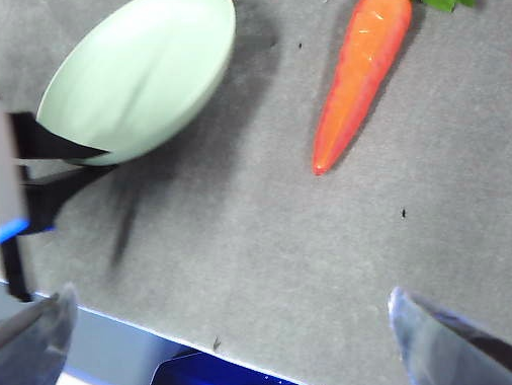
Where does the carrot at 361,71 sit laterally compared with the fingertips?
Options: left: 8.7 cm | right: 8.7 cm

right: 8.7 cm

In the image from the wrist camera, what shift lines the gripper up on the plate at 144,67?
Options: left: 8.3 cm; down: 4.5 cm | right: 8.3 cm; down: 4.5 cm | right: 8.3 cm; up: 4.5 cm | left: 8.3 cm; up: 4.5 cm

left: 8.3 cm; up: 4.5 cm

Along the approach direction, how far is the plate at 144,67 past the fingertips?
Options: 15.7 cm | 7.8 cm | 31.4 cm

31.4 cm

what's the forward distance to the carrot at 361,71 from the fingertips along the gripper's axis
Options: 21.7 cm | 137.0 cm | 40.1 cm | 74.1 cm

21.7 cm

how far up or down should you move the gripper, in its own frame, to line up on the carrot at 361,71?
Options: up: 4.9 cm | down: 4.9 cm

up: 4.9 cm

